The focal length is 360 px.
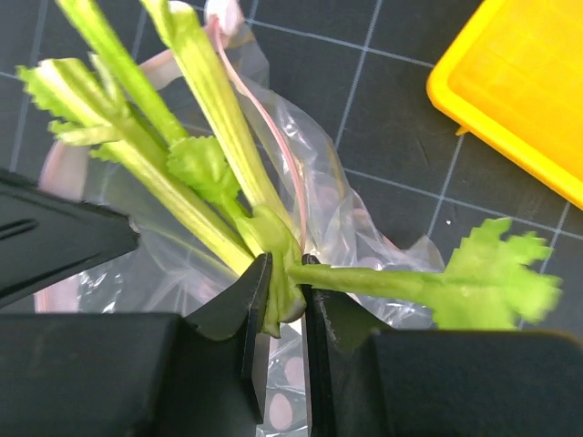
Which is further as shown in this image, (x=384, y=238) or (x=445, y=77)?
(x=384, y=238)

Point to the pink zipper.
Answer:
(274, 127)

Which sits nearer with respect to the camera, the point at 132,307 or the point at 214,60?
the point at 214,60

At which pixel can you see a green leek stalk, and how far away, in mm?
(214, 101), 144 mm

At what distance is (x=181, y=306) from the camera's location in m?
0.349

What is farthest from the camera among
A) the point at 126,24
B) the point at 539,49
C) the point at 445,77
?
the point at 126,24

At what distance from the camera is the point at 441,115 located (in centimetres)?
31.3

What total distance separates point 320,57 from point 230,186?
0.719 feet

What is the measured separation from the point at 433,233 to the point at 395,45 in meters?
0.170

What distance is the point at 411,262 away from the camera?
32.5 centimetres

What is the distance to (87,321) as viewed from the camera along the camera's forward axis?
0.034 metres

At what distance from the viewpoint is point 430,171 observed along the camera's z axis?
319 millimetres

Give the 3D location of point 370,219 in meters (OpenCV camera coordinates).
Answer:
(0.071, 0.002, 0.328)

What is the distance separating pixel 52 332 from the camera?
1.33 inches

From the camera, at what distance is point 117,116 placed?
0.460 ft

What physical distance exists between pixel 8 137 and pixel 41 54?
0.302 ft

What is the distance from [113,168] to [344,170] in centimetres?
22.4

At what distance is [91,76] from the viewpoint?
137 mm

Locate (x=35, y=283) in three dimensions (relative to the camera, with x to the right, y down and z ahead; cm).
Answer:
(-9.7, 2.5, 13.3)
